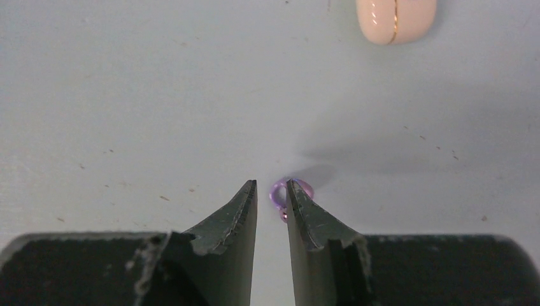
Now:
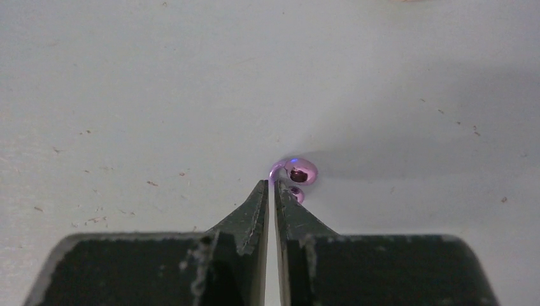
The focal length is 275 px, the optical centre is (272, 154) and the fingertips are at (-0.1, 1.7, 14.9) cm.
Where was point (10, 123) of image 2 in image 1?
[44, 143]
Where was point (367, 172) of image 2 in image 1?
[358, 191]
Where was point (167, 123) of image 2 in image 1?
[181, 144]
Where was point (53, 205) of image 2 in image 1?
[75, 216]
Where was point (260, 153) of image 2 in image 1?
[262, 172]
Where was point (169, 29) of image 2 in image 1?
[186, 65]
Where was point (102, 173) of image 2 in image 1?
[121, 188]
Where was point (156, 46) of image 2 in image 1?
[175, 78]
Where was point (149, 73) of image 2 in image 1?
[168, 101]
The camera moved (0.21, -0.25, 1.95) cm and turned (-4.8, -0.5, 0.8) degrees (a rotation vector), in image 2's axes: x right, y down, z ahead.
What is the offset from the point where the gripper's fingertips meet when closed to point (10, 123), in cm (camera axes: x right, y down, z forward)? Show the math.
Same point in image 1: (44, 143)
Lens distortion: small
Without the rotation = (44, 143) rotated by (4.8, 0.5, -0.8) degrees = (46, 123)
Parallax in x = 46 - 10 = 36 px
Pixels from centre = 46 - 272 = -226 px
Depth = (focal length * move right - pixels from centre * move ahead) / parallax = (275 * 0.21 - (-226) * 1.95) / 36 = (57.75 - (-440.7)) / 36 = 498.45 / 36 = 13.8 cm
Right of the camera ~ -13.3 cm
Down from the camera ~ -1.5 cm
From the fingertips = (right, down, depth) - fingertips = (-13.3, -1.5, 13.8) - (-0.1, 1.7, 14.9) = (-13.2, -3.2, -1.1) cm
Between the fingers? no
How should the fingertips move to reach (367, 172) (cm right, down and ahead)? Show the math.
Same point in image 1: (358, 191)
Lens distortion: small
Without the rotation = (358, 191) rotated by (4.8, 0.5, -0.8) degrees = (360, 167)
Parallax in x = 360 - 367 = -7 px, too small to triangulate
Estimated depth ~ 17.1 cm
Right of the camera = (x - centre x) * depth / focal length = (367 - 272) * 17.1 / 275 = 5.9 cm
Down from the camera = (y - centre y) * depth / focal length = (172 - 154) * 17.1 / 275 = 1.1 cm
From the fingertips = (right, down, depth) - fingertips = (5.9, 1.1, 17.1) - (-0.1, 1.7, 14.9) = (6.0, -0.6, 2.2) cm
Between the fingers? no
